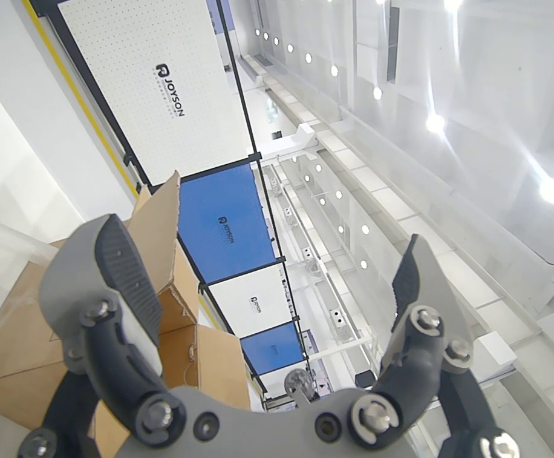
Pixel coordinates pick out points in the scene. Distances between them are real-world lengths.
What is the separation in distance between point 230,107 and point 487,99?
155.93 inches

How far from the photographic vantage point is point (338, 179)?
7.646m

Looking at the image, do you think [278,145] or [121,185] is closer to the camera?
[121,185]

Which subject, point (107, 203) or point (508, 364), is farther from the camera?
point (508, 364)

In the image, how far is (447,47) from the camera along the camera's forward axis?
4.337 m

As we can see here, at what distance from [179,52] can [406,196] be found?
551.5 centimetres

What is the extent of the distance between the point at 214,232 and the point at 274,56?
317.29 inches

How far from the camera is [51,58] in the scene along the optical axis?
168.7 centimetres

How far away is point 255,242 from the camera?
3.388m

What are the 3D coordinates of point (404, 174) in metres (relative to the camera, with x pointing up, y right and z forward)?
(1.155, 2.678, 6.117)

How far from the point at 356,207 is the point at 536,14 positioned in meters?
4.792

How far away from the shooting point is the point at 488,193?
4.662 m

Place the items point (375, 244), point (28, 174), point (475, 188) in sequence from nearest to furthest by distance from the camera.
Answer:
point (28, 174), point (475, 188), point (375, 244)

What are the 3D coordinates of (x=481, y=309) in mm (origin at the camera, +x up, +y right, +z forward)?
(-1386, 3526, 4985)

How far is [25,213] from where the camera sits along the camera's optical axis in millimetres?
440

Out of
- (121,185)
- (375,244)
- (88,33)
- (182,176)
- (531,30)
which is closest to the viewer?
(88,33)

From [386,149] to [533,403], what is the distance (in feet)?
17.297

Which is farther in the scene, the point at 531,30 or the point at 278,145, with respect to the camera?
the point at 278,145

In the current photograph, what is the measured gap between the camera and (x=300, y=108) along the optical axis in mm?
8269

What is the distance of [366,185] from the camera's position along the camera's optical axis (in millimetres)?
6595

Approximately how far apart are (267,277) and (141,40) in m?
2.848

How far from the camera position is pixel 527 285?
4.576 meters

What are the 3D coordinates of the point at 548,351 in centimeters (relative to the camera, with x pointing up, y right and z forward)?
(-202.3, 445.6, 458.0)
